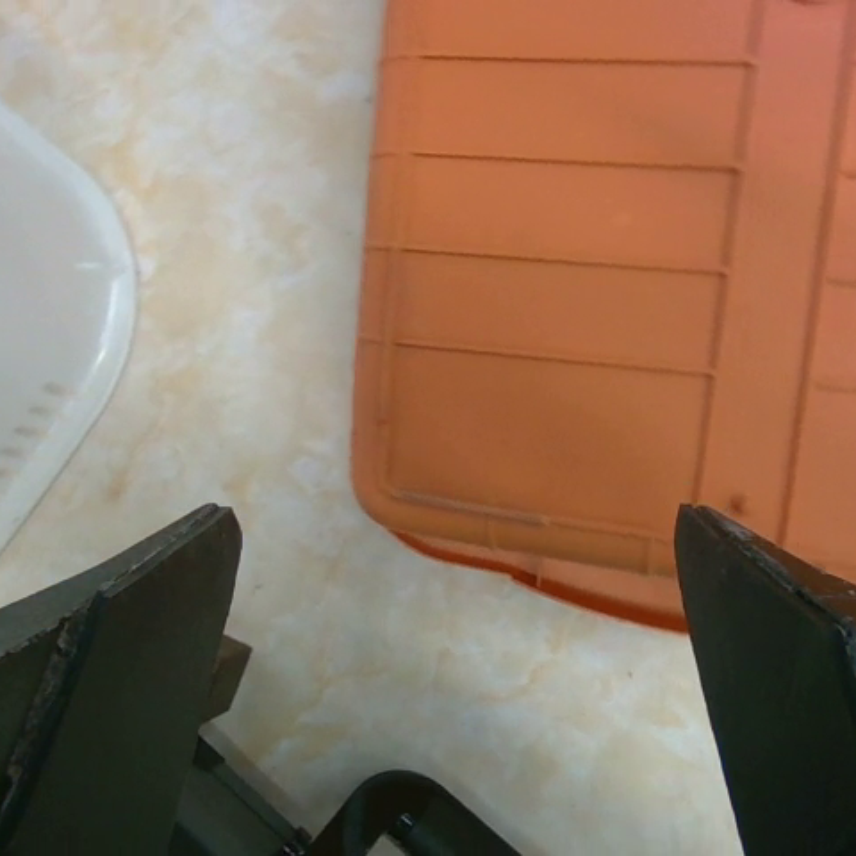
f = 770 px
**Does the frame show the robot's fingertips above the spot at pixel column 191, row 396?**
No.

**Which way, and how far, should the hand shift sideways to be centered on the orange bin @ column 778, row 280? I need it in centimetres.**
Something like 8.4 centimetres right.

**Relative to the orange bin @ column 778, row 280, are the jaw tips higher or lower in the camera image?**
The jaw tips are lower in the camera image.

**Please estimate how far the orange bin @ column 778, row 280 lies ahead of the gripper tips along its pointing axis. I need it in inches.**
3.0 inches forward.

